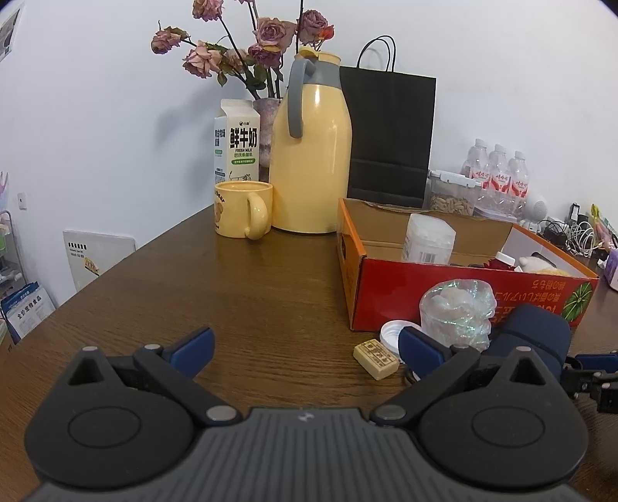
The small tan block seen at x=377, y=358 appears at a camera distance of 19.9 cm.
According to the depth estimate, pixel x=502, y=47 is 47.8 cm from the camera.
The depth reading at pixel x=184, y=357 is 10.4 cm.
